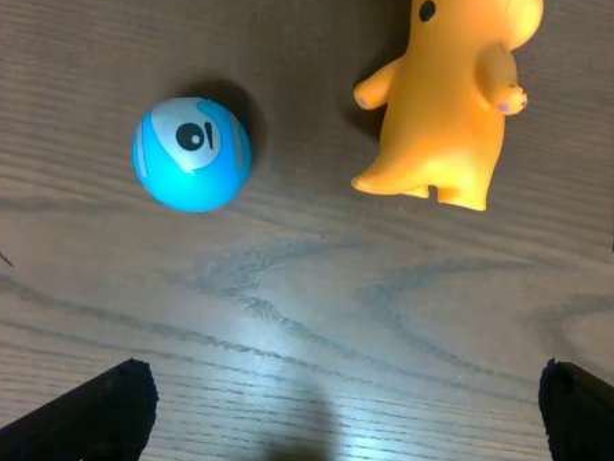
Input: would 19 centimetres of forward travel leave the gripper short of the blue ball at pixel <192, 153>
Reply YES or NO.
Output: NO
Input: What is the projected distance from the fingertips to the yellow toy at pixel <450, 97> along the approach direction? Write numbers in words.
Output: fourteen centimetres
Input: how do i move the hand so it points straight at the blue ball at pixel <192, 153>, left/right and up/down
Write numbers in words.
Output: seven centimetres to the left and one centimetre up
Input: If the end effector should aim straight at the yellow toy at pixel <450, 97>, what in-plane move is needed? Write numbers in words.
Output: five centimetres to the right and four centimetres up
